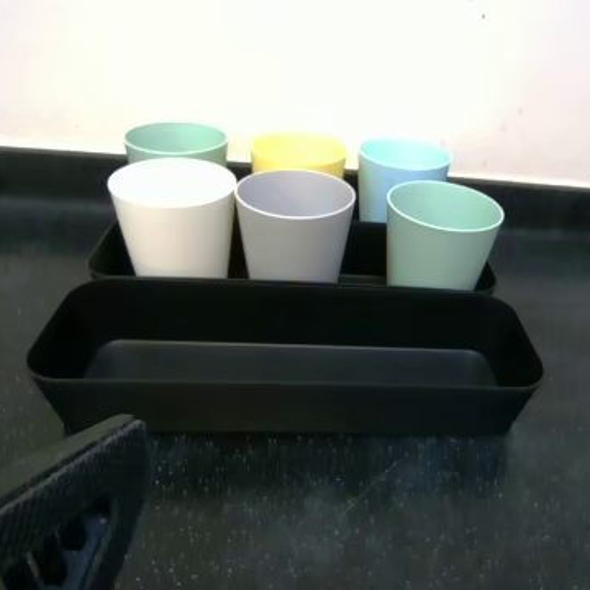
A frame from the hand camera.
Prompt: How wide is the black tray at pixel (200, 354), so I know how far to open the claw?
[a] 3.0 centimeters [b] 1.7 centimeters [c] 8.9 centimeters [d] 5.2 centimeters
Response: c

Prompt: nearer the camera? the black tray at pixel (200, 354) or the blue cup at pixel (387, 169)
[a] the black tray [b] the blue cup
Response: a

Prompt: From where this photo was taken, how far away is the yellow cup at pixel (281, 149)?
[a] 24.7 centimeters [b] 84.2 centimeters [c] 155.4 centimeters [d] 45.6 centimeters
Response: d

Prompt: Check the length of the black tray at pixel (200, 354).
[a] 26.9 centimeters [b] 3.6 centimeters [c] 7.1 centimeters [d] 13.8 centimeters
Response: a

